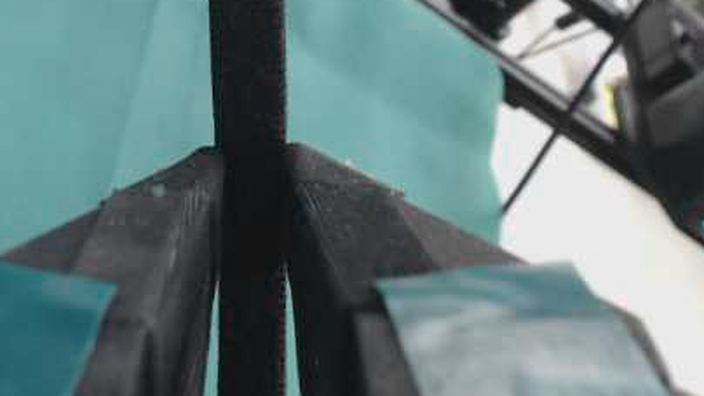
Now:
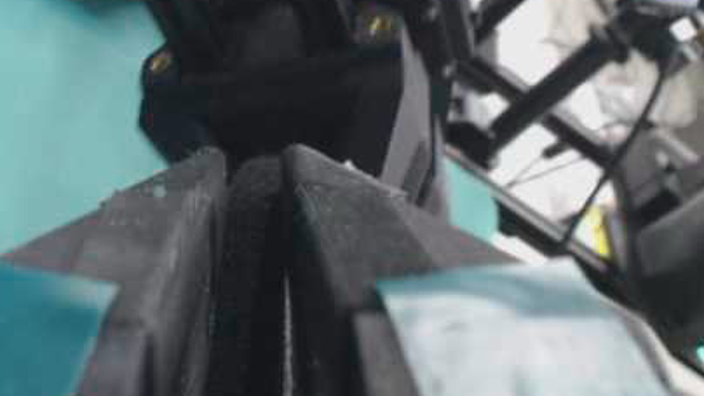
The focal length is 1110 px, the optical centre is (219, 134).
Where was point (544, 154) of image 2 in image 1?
[557, 24]
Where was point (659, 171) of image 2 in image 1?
[674, 42]
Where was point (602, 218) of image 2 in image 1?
[612, 89]
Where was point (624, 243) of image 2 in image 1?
[634, 114]
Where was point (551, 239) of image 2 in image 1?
[557, 109]
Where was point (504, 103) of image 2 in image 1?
out of view
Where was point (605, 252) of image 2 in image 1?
[613, 123]
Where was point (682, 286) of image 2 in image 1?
[691, 159]
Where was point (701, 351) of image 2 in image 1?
out of view
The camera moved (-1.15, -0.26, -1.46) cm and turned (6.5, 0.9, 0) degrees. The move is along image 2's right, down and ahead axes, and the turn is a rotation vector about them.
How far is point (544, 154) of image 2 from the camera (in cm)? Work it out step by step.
Match in image 1: (557, 24)
Lens distortion: small
Corrected for the turn = (557, 24) rotated by (-6.5, -0.9, 0) degrees = (536, 151)
Disparity in x = 536 − 544 = -8 px, too small to triangulate
Depth by eye ≈ 107.5 cm
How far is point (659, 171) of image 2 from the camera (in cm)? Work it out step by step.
Match in image 1: (674, 42)
Lens distortion: small
Corrected for the turn = (674, 42) rotated by (-6.5, -0.9, 0) degrees = (652, 168)
Disparity in x = 652 − 659 = -7 px, too small to triangulate
Depth by eye ≈ 101.8 cm
